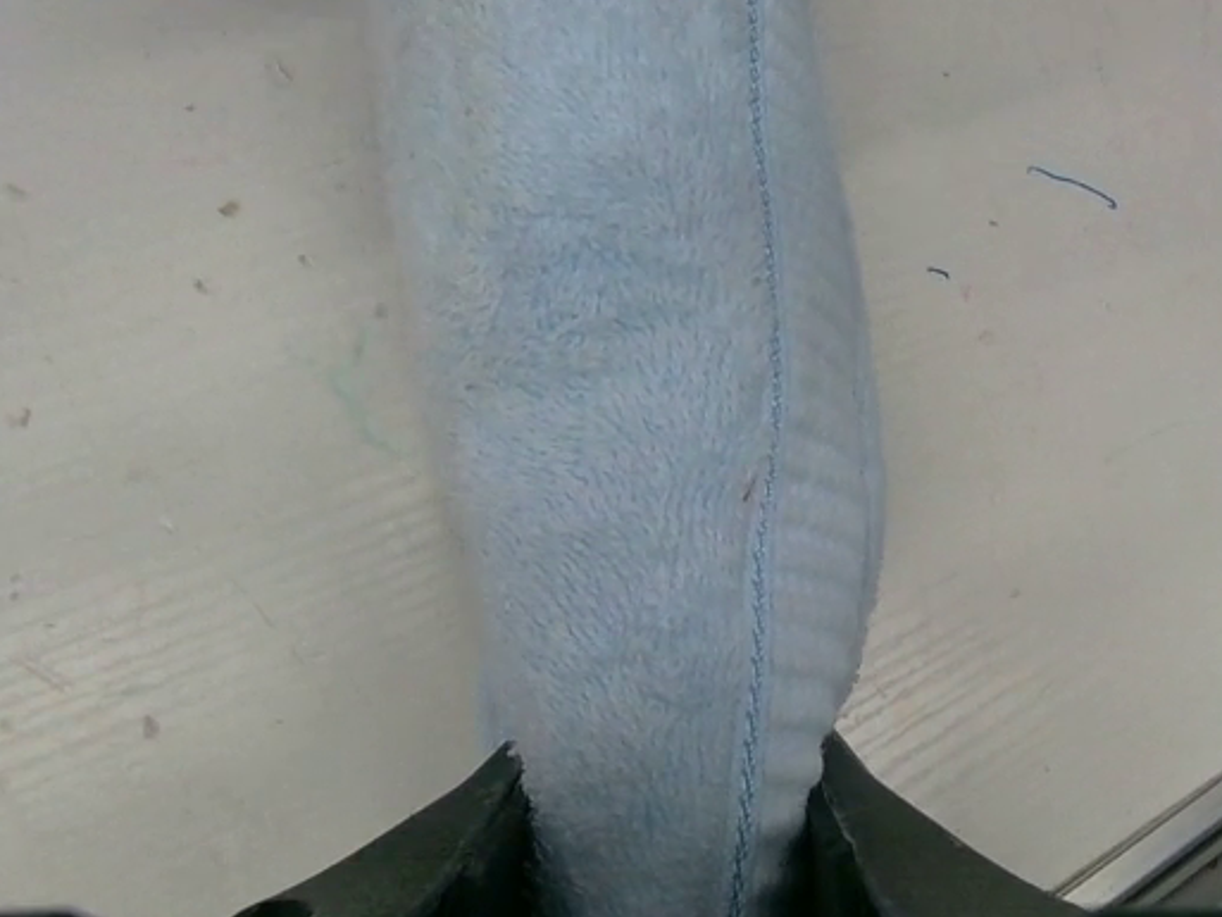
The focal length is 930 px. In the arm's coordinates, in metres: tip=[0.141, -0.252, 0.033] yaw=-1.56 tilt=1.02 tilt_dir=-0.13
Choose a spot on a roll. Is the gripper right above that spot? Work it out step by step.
Roll: pixel (639, 418)
Going straight down, the gripper lands at: (685, 720)
Offset right in the picture ≈ -0.016 m
Offset up in the picture ≈ 0.033 m
Picture right, in the arm's axes = (cos(yaw), sin(yaw)) = (cos(-1.56), sin(-1.56)) = (0.011, -1.000)
Picture up, in the arm's axes = (-sin(yaw), cos(yaw)) = (1.000, 0.011)
Move = offset right × picture right + offset up × picture up = -0.016 × (0.011, -1.000) + 0.033 × (1.000, 0.011) = (0.033, 0.016) m
Goal = tip + move = (0.141, -0.252) + (0.033, 0.016) = (0.174, -0.236) m
Length of the move = √(0.033² + 0.016²) = 0.037 m
Lined up (within 0.02 m)? 0.037 ≥ 0.02, so no
